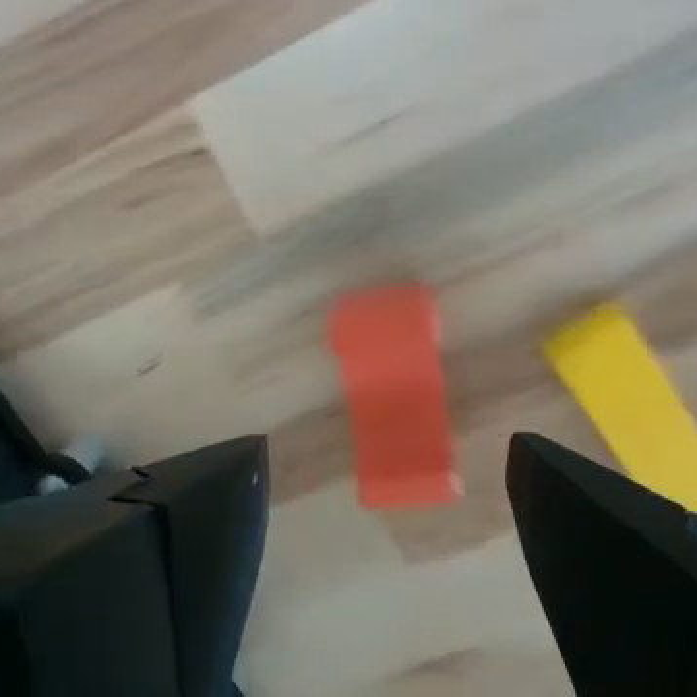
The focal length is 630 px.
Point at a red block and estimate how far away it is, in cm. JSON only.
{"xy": [386, 320], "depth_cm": 18.7}
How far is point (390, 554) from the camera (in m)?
0.230
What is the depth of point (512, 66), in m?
0.173
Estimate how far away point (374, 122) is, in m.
0.180
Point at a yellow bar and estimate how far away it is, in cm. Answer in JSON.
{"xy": [601, 355], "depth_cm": 18.6}
